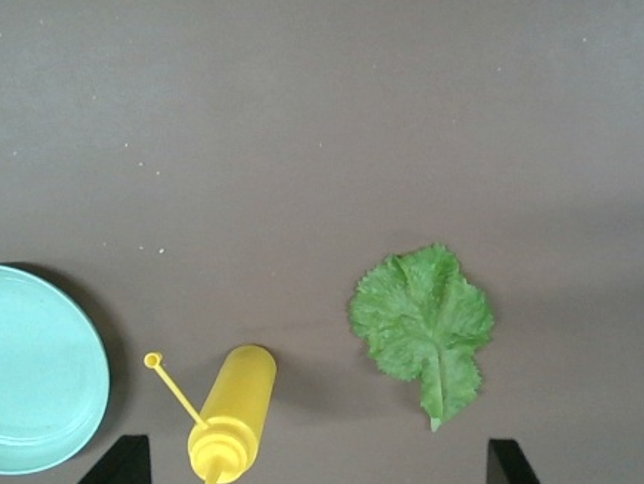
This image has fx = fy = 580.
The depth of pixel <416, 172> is 0.485 m.
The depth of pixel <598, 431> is 0.516 m.
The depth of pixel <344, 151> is 0.487 m.
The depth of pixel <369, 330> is 0.510 m.
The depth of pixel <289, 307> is 0.517 m.
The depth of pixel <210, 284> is 0.519 m.
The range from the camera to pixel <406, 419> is 0.529 m.
